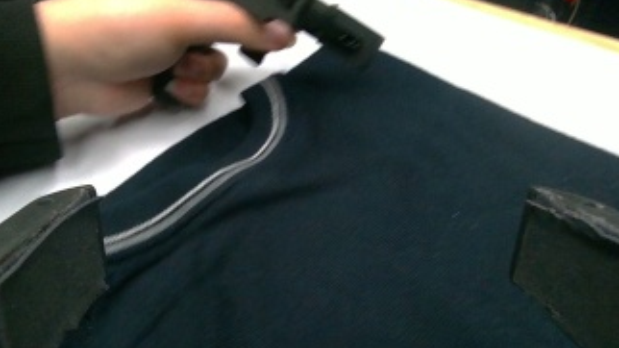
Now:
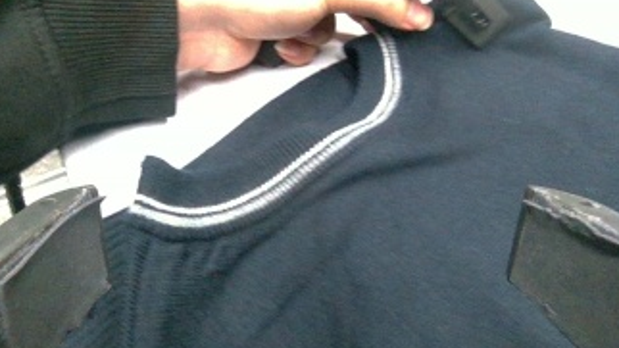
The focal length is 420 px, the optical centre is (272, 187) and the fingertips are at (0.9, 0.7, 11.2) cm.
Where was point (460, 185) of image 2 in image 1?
[327, 210]
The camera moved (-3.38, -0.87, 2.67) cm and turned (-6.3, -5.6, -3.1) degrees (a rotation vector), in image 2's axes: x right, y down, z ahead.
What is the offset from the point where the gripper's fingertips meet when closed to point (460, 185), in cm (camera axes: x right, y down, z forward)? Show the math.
Match in image 1: (327, 210)
Lens distortion: small
Without the rotation = (327, 210) rotated by (6.3, 5.6, 3.1) degrees = (369, 168)
Parallax in x = 369 − 460 = -91 px
Pixels from centre = 369 − 272 = 97 px
Depth = (focal length × move right − pixels from centre × move ahead) / parallax = (420 × (-3.38) − 97 × 2.67) / (-91) = (-1419.6 − 258.99) / (-91) = -1678.59 / (-91) = 18.4 cm
Right of the camera = (x − centre x) × depth / focal length = (460 − 272) × 18.4 / 420 = 8.2 cm
Down from the camera = (y − centre y) × depth / focal length = (185 − 187) × 18.4 / 420 = -0.1 cm
From the fingertips = (right, down, depth) − fingertips = (8.2, -0.1, 18.4) − (0.9, 0.7, 11.2) = (7.3, -0.8, 7.2) cm
Between the fingers? no
